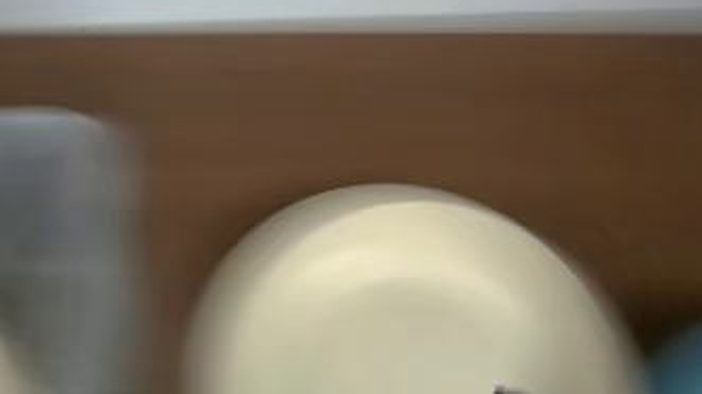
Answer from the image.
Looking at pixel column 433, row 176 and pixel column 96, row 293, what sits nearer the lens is pixel column 96, row 293.
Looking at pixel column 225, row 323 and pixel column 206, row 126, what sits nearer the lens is pixel column 225, row 323.
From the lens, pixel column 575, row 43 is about 51.7cm away.
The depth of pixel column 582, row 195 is 45.1cm.
